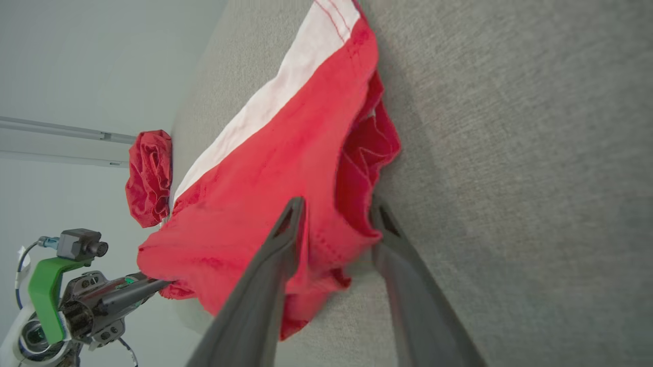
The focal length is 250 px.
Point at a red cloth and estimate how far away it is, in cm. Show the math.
Location: (150, 151)
Endpoints: (145, 227), (151, 131)
Span in the image = √((151 - 145)² + (227 - 131)²) = 96 px
Real span ≈ 19.4 cm
Depth = focal length × real span / span in the image = 250 × 19.4 / 96 = 50.5 cm
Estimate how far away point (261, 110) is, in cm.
19.2
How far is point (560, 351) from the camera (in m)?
0.081
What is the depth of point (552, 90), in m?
0.078
